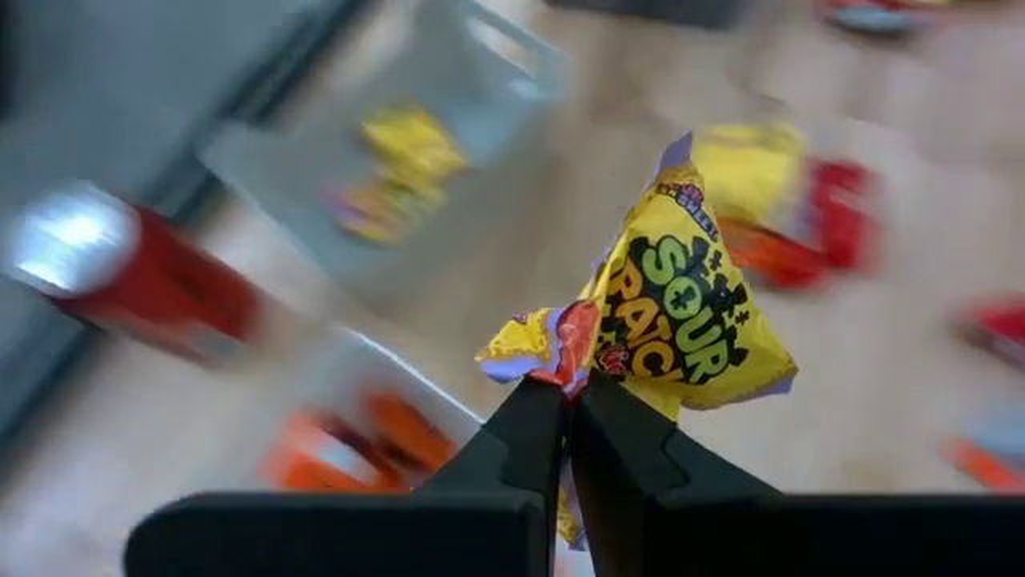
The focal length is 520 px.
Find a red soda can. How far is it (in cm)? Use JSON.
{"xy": [104, 258], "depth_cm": 23.9}
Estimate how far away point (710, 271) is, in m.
0.108
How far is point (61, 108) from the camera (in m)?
0.436
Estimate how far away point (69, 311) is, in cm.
24.6
